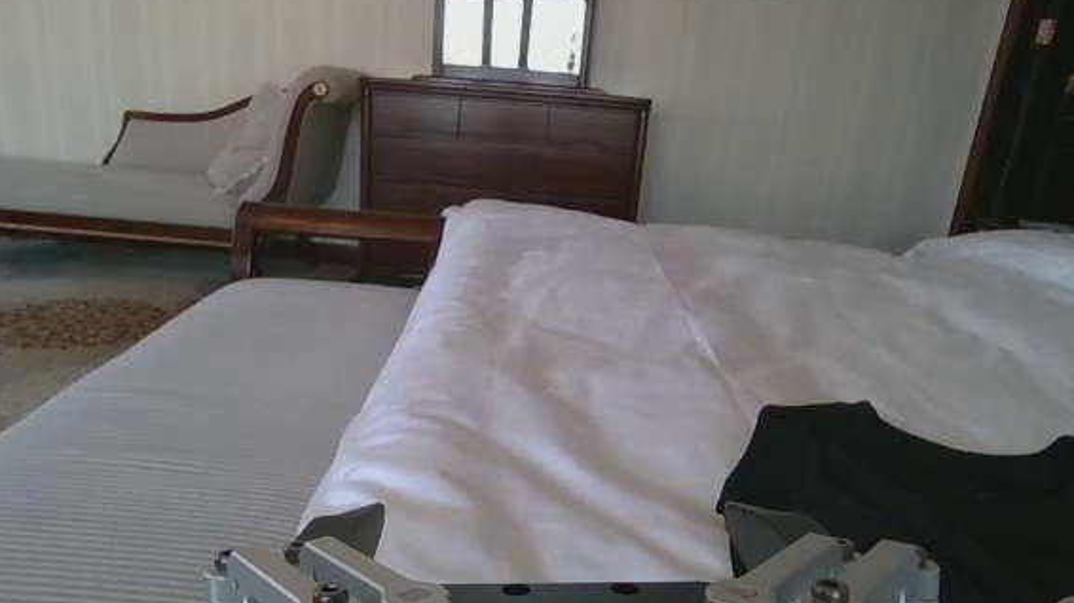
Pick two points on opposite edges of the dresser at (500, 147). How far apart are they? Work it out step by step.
Physical span: about 109.8 cm
Edge pixels: (363, 144), (642, 151)
Apparent span = sqrt((642 - 363)^2 + (151 - 144)^2) = 279 px
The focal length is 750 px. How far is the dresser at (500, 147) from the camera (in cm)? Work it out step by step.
Distance from the camera = focal length * physical span / apparent span = 750 * 109.8 / 279 = 295.2 cm
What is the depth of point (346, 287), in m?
1.521
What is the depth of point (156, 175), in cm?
312.3
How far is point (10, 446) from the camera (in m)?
0.808
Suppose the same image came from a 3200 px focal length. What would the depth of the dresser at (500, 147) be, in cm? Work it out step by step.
Distance from the camera = focal length * physical span / apparent span = 3200 * 109.8 / 279 = 1259.4 cm
